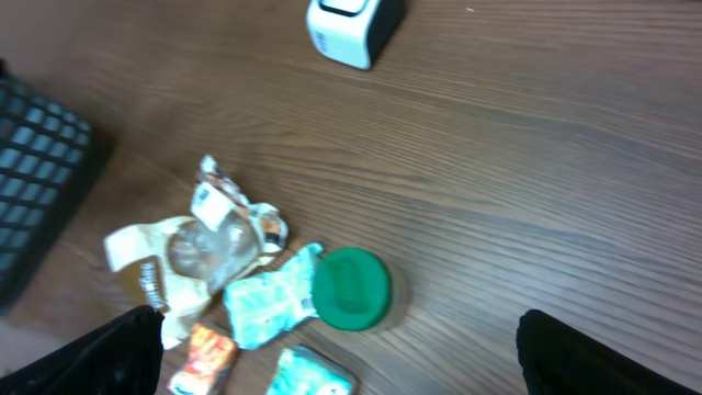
Left/right offset of the white label at (211, 207) with respect to the end effector in centimeters? 15.8cm to the left
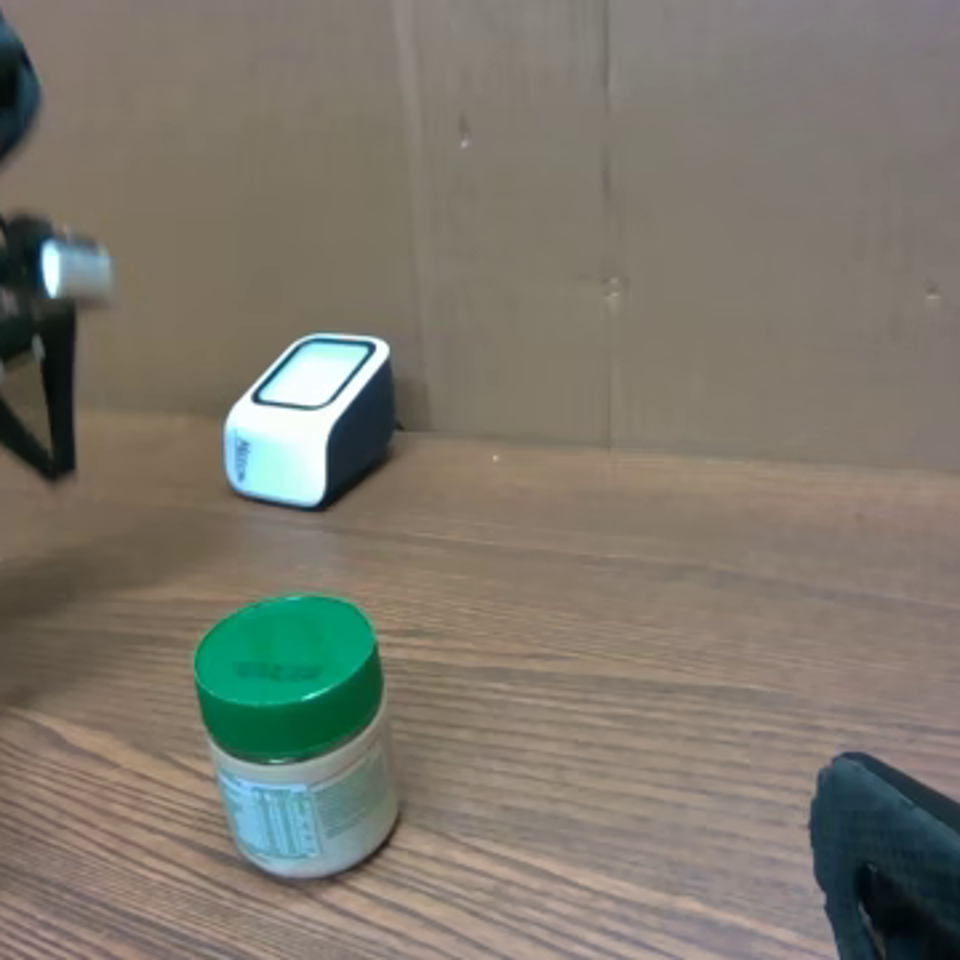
Left/right offset of the green-lidded jar at (286, 657) with respect to the end effector in centimeters? 4.1cm to the left
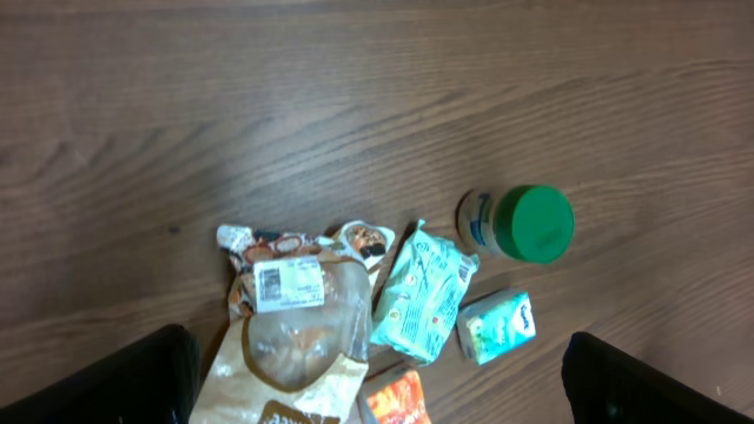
Left/right offset of the teal packet at (496, 319) with respect to the end effector in centimeters? 11.5cm to the right
